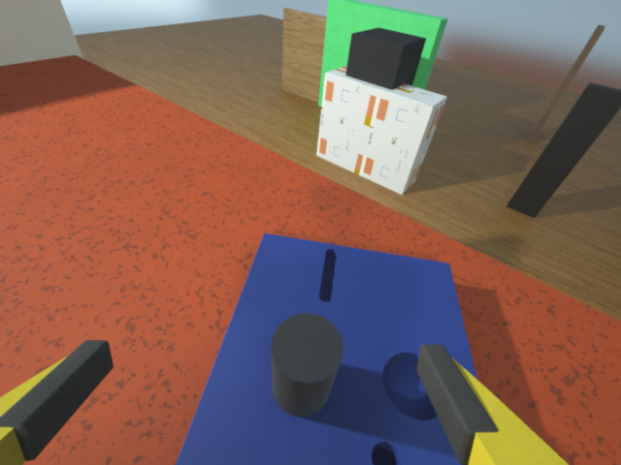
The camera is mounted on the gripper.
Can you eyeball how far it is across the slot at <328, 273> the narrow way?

0.4 inches.

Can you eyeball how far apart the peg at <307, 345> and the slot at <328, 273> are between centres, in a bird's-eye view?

3.3 inches.

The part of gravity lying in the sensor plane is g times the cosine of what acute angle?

44°.

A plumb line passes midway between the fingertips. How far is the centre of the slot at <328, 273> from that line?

4.6 inches.

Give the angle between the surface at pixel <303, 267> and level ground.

0°.

